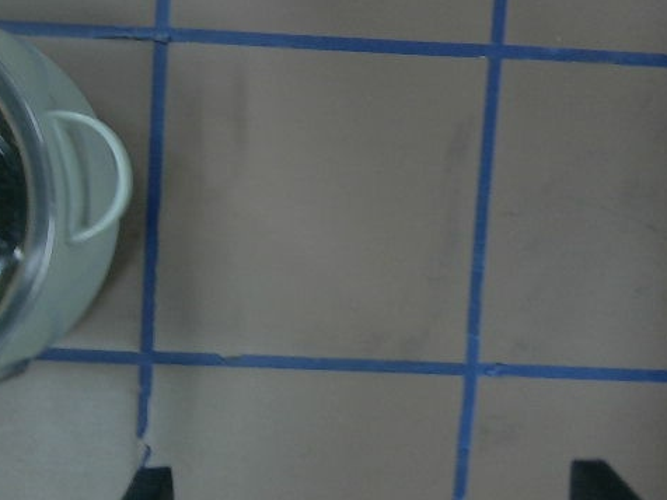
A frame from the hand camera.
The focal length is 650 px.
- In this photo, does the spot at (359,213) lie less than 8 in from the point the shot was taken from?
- no
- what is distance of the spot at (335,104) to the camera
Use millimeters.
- 468 mm
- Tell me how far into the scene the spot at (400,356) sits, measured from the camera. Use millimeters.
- 488 mm
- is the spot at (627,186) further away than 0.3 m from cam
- yes
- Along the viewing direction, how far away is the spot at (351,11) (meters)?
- 0.462 m
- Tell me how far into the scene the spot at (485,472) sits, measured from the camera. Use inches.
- 19.7 in
